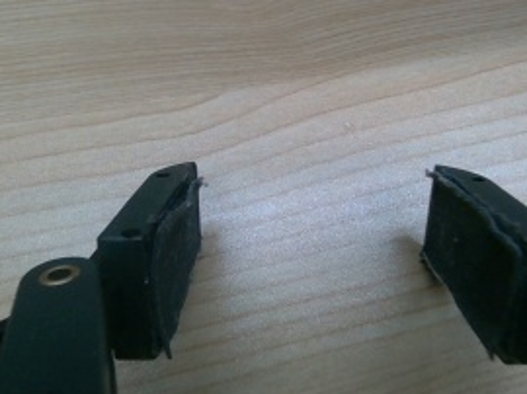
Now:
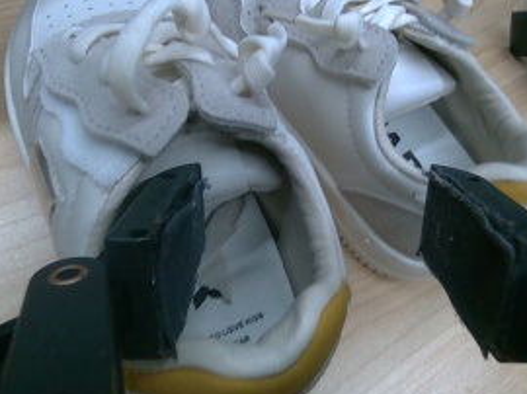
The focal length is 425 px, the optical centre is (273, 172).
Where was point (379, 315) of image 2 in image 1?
out of view
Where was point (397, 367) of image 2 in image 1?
out of view
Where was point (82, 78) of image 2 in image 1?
out of view
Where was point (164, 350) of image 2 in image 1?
on the gripper
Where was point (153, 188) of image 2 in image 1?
on the gripper
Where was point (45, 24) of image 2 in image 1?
out of view
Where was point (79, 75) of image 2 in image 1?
out of view
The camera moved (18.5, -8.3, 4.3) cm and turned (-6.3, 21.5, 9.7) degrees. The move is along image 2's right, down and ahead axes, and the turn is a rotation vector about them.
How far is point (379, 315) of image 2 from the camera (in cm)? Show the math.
Match in image 1: out of view, so can't triangulate
Depth ≈ 15.5 cm
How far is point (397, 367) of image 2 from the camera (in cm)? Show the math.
Match in image 1: out of view, so can't triangulate
Depth ≈ 14.8 cm
